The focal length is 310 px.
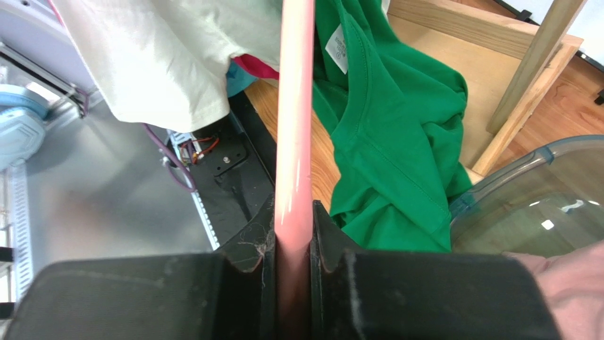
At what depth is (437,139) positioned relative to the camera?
33.3 centimetres

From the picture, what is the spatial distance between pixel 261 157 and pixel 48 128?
560mm

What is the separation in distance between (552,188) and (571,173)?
1.40 inches

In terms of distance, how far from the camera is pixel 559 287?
0.249 meters

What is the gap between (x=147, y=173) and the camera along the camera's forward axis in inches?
22.27

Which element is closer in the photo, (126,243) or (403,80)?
(403,80)

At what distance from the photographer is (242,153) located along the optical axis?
51.3 cm

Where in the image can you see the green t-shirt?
(397,148)

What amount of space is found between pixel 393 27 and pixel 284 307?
21.44 inches

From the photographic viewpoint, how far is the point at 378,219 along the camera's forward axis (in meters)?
0.301

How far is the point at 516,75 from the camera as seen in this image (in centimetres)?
30.3

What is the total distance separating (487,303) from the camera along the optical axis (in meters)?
0.031

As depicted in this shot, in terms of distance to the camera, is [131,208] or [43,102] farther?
[43,102]

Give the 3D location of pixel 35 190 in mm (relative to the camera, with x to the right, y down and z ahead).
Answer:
(-559, 46, 640)

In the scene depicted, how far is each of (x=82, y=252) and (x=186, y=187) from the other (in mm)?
230

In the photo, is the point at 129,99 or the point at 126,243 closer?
the point at 129,99

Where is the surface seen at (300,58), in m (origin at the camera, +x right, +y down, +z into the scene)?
(0.001, -0.040, 0.109)

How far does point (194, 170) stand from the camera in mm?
535
